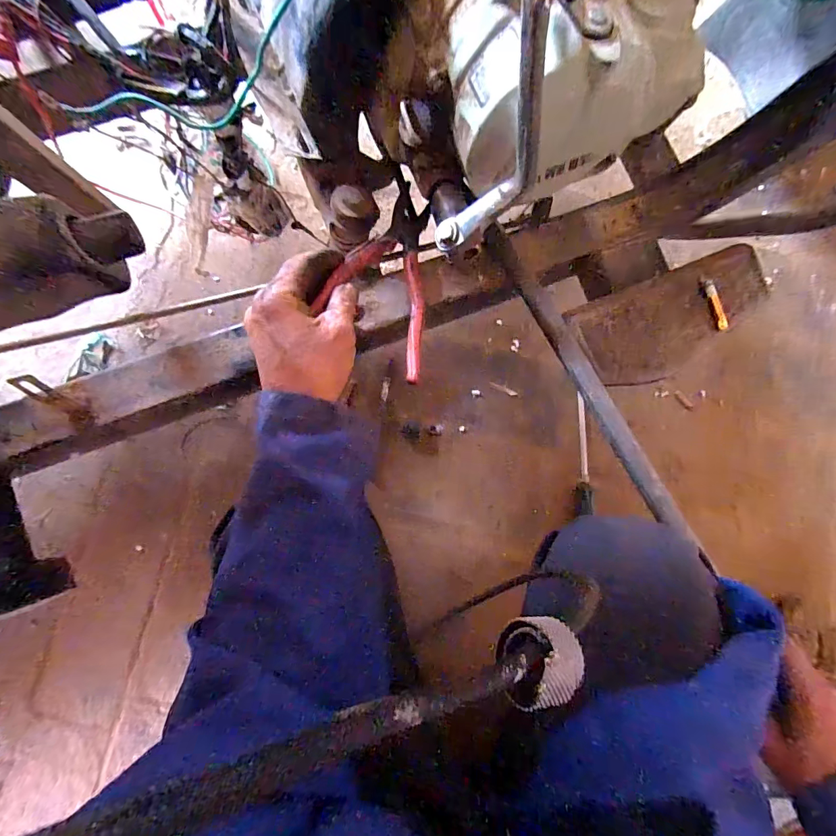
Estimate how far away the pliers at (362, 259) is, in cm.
38.4
